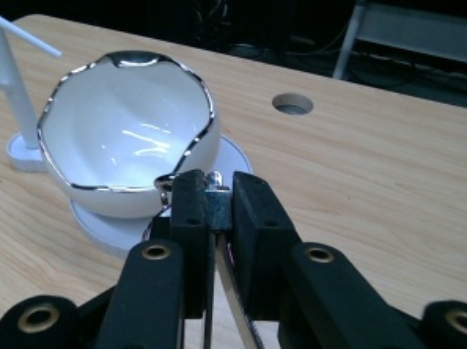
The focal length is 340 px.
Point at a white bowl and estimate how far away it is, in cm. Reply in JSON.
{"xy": [128, 128], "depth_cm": 31.1}
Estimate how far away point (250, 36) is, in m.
1.857
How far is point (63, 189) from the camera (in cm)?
24.0
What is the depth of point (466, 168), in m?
0.331
